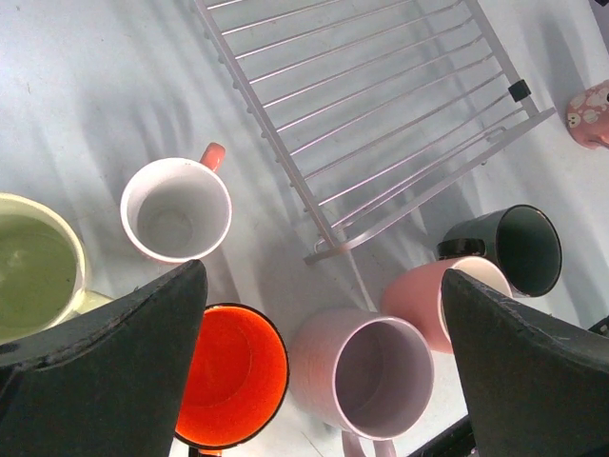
Question: A curtain drawn sideways across the camera's view hides the cream mug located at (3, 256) sooner than the mauve cup located at (362, 364). Was it drawn from the left or right?
Answer: left

Question: To drag the cream mug away from the mauve cup located at (362, 364), should I pull it rightward in the picture?
Answer: no

Question: After a horizontal flip of this frame, like a selfie preview, where would the dark cup located at (510, 235) appear: left or right?
Answer: left

Question: From the camera's view, if the gripper moved a little rightward, would the space between it and the dark cup located at (510, 235) get larger or smaller?
Answer: smaller

